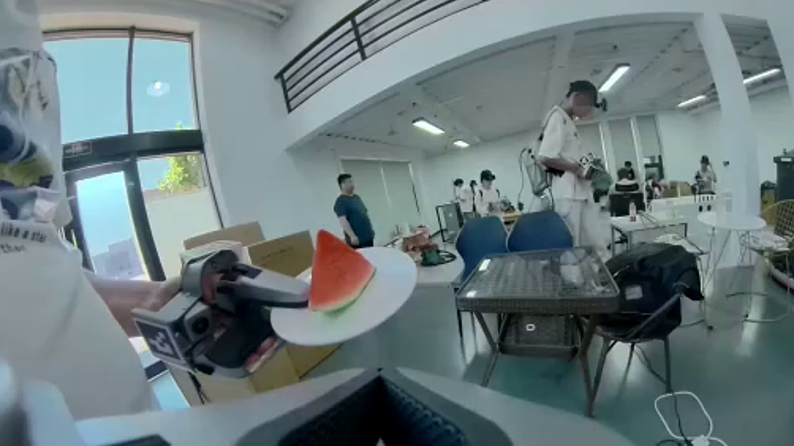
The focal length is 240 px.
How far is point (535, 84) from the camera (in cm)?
296.9
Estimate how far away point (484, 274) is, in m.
1.138
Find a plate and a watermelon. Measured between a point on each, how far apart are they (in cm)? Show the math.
Plate: at (301, 326), depth ~ 19.7 cm
Watermelon: at (340, 275), depth ~ 21.4 cm
Gap across the image ~ 5.4 cm
Depth gap = 21.4 - 19.7 = 1.7 cm
Total distance = sqrt(gap across the image**2 + depth gap**2) = sqrt(5.4**2 + 1.7**2) = 5.7 cm
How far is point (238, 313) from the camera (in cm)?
22.1
